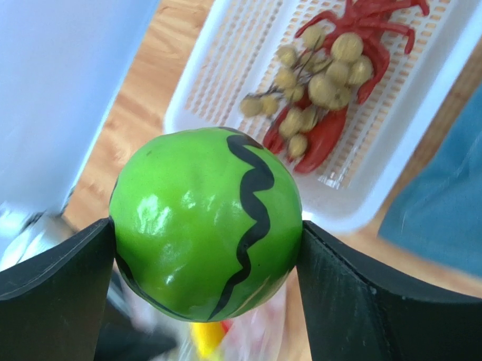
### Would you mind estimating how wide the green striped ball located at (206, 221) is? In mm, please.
69 millimetres

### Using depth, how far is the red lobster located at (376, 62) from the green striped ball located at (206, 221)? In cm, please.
36.1 centimetres

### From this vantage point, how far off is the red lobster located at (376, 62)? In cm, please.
37.5 centimetres

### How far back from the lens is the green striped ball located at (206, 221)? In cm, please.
10.9 centimetres

